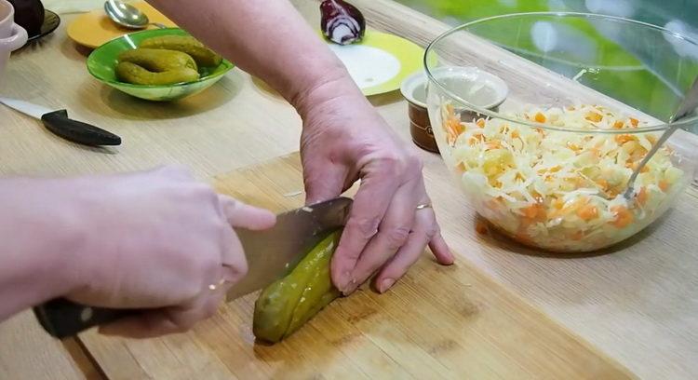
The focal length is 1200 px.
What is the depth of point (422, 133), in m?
1.30
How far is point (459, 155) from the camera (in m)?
1.14
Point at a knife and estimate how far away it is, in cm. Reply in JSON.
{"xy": [257, 253], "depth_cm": 99.6}
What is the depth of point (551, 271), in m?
1.11
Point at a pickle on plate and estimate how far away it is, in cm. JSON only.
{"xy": [297, 294], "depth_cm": 100.6}
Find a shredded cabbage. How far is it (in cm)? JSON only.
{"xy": [562, 176], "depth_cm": 109.8}
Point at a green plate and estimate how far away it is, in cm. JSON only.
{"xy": [151, 93], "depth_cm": 133.3}
